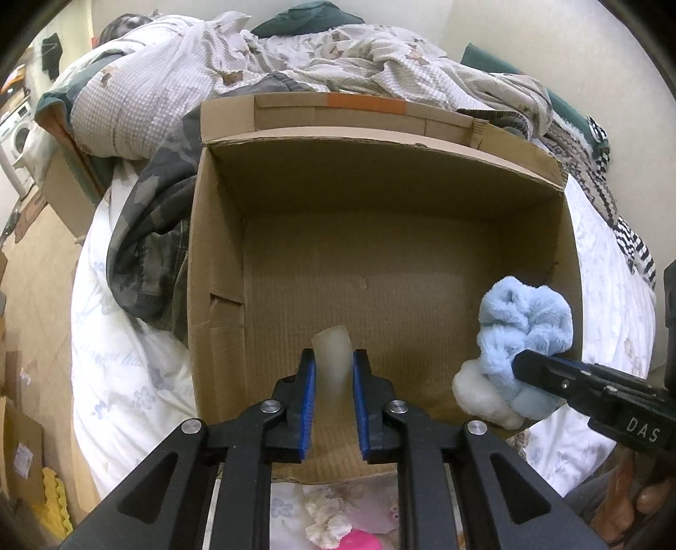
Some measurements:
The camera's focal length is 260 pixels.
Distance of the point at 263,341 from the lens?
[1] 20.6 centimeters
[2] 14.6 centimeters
1
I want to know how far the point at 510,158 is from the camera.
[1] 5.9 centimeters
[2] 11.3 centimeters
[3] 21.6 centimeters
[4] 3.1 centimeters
3
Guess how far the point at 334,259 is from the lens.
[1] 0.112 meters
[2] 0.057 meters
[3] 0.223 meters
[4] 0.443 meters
3
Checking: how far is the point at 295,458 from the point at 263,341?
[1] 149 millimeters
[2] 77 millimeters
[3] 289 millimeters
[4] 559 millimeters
1
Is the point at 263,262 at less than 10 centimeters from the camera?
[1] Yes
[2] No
2
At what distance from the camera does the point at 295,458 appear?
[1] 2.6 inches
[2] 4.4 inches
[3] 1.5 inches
1
